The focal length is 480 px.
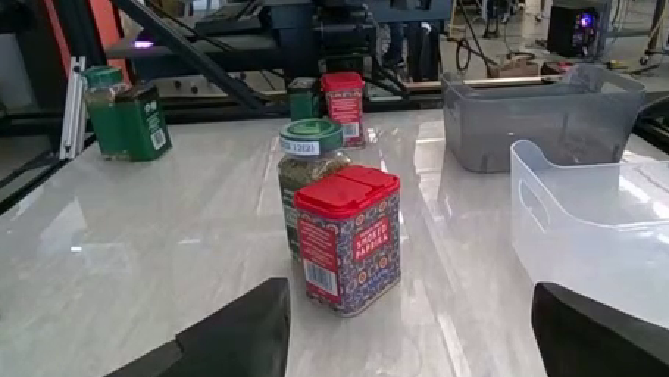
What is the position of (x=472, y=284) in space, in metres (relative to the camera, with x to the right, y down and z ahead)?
(0.096, 0.067, 0.321)

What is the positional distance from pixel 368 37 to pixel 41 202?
1.448 ft

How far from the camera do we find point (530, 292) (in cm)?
30.6

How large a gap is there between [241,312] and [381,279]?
24.0 centimetres

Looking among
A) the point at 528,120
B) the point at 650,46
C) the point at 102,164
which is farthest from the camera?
the point at 650,46

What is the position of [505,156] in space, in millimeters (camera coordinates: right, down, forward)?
(180, -33, 494)

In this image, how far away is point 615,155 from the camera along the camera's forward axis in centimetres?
49.7

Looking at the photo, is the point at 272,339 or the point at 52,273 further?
the point at 52,273

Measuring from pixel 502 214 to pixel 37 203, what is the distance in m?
0.461

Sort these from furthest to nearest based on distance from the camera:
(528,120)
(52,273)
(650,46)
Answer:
(650,46), (528,120), (52,273)

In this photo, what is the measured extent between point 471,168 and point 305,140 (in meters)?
0.241

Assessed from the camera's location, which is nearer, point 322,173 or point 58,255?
point 322,173

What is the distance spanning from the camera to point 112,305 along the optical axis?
0.332 m

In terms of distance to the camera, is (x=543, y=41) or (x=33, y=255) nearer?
(x=33, y=255)

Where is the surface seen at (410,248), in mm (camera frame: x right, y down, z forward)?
(61, 47, 372)

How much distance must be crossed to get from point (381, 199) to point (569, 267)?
0.403 feet

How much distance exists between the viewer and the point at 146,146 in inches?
23.67

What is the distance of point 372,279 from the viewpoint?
0.309 meters

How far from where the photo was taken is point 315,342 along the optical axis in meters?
0.281

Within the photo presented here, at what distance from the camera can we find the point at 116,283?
0.359 metres

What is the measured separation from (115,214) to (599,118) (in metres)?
0.489

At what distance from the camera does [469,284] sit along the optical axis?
1.053 ft

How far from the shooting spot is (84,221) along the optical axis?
458 millimetres
